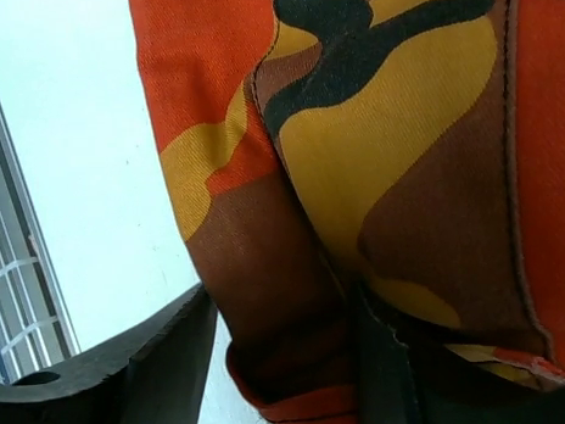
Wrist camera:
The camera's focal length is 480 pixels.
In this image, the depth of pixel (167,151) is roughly 14.1 cm.
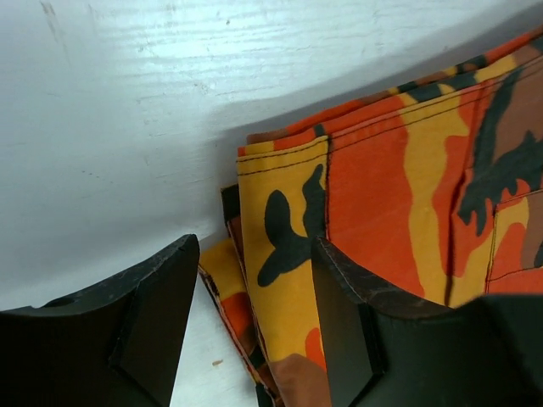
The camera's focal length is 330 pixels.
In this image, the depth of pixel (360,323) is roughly 7.0 cm.
